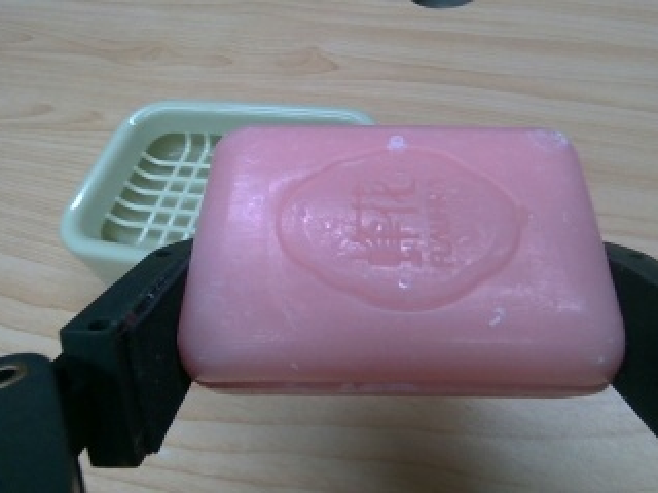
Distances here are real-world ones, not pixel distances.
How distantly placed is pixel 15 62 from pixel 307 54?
0.666ft

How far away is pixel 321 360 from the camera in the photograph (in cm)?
6.9

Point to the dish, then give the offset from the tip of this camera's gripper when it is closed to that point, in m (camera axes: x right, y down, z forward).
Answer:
(140,194), offset (-0.099, -0.030, 0.092)

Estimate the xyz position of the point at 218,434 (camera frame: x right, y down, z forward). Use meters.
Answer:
(-0.038, 0.066, 0.159)

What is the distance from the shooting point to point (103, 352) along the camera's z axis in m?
0.064

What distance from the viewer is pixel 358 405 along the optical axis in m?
0.156

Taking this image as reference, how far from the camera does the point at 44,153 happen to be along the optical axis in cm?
25.6

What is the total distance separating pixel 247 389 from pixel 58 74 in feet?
1.000

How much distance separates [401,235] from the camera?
0.242ft

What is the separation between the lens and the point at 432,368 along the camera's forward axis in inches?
2.65

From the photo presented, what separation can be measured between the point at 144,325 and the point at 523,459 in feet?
0.417

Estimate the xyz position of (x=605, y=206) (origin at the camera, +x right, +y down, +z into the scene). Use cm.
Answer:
(11.7, -1.7, 18.2)

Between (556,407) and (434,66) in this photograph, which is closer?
(556,407)

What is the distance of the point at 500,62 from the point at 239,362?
0.233m

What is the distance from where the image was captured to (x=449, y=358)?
0.067m

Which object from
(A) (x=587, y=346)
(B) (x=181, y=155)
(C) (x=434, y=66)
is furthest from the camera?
(C) (x=434, y=66)

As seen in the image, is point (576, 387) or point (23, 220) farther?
point (23, 220)

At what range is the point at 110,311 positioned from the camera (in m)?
0.069
